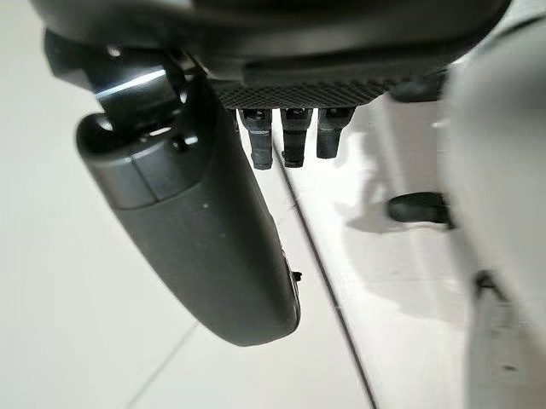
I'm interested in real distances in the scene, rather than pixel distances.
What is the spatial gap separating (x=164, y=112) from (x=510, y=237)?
219mm

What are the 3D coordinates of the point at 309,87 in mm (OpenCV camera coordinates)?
(11, -35, 72)

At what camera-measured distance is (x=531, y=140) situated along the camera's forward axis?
0.15 m

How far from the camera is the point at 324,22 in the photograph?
4.2 cm

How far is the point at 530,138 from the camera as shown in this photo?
154mm

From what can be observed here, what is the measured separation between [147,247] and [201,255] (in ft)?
0.04

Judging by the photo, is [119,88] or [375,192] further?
[375,192]

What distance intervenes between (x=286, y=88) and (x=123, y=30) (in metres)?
0.04

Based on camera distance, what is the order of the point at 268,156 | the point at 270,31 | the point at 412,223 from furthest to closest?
the point at 412,223 → the point at 268,156 → the point at 270,31

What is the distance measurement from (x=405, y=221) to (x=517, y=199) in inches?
22.74

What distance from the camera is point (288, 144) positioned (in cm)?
18.4

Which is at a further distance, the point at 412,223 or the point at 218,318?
the point at 412,223

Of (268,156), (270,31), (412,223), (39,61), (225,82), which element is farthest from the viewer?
(412,223)

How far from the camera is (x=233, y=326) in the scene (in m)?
0.08

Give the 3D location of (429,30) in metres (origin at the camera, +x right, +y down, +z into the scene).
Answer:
(0.028, -0.032, 0.045)

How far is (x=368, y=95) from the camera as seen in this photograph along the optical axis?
79 millimetres

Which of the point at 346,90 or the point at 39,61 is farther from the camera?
the point at 39,61

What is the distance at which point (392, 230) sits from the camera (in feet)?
2.47

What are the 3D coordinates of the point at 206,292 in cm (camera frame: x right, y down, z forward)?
(-1.7, 2.2, 7.0)

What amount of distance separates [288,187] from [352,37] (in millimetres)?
715

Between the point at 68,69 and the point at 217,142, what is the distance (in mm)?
28

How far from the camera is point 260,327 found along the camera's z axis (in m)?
0.08

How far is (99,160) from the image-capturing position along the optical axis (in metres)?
0.05
